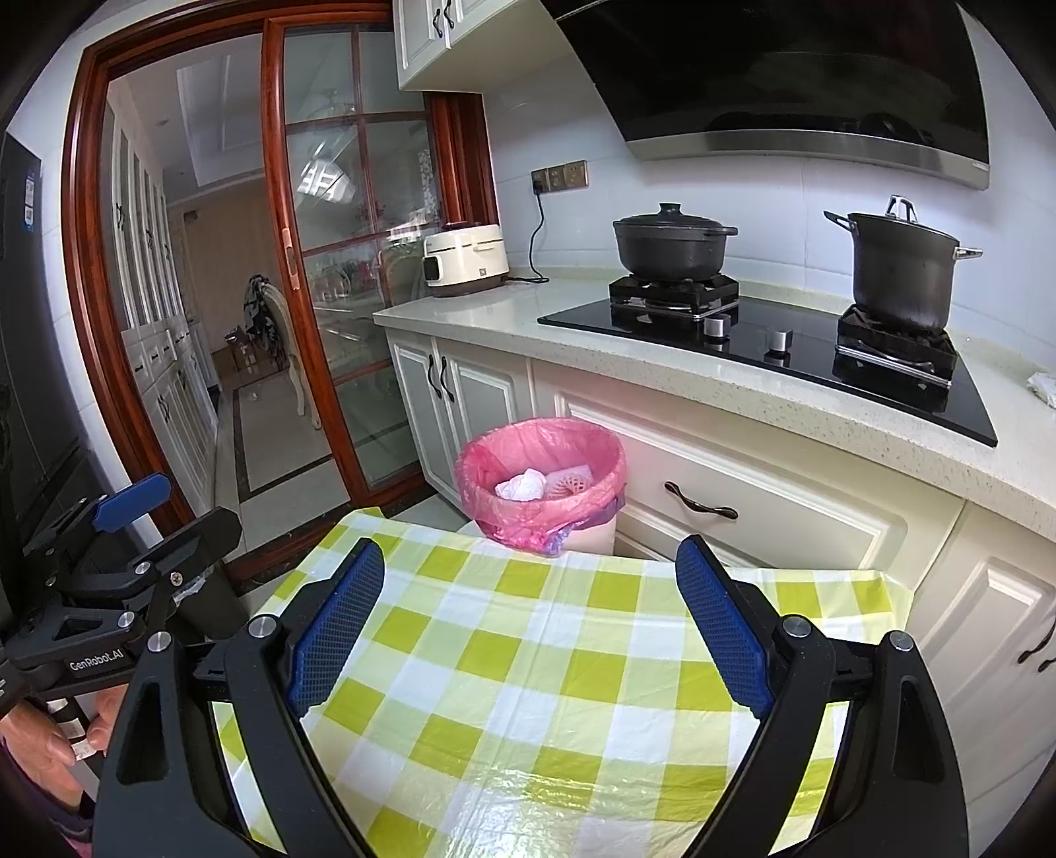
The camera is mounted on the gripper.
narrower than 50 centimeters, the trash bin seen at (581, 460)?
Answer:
Yes.
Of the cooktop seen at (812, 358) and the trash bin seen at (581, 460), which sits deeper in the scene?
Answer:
trash bin
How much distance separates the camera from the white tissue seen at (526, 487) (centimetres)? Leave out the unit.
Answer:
61.9
